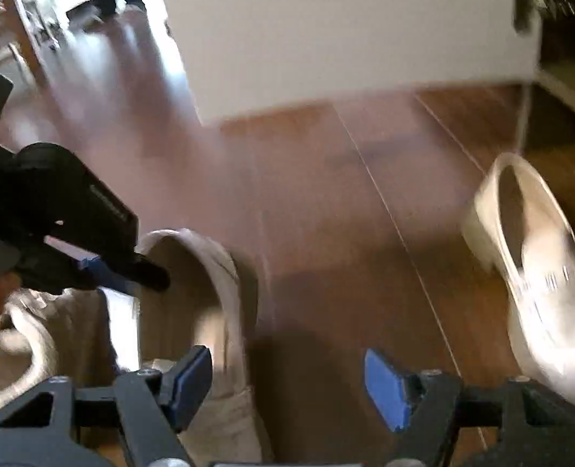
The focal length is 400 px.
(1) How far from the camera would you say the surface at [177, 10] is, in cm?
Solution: 28.2 centimeters.
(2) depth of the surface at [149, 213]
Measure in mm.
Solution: 457 millimeters.
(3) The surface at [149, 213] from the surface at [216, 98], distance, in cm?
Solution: 18.2 centimeters.
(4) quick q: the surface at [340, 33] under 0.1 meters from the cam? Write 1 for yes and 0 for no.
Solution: 0
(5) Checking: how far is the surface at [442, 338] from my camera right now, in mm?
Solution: 279 millimeters.
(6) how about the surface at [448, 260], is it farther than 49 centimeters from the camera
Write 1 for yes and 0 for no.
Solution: 0
